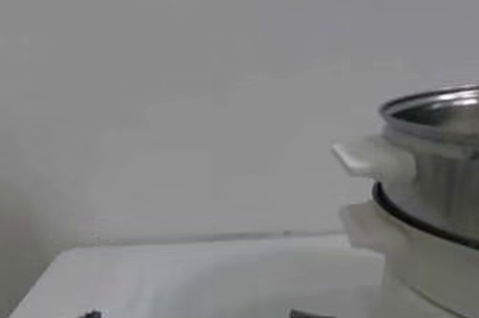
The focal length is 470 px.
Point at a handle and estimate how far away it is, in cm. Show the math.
Pixel: (370, 158)
Edges: (339, 159), (413, 159)
Size in pixels = 413 - 339 = 74 px
Actual size ≈ 5.2 cm
Distance from the camera = focal length × actual size / size in pixels = 470 × 5.2 / 74 = 33.0 cm
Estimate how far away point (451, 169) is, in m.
0.299
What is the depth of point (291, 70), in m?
0.638
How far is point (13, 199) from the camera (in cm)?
75.2
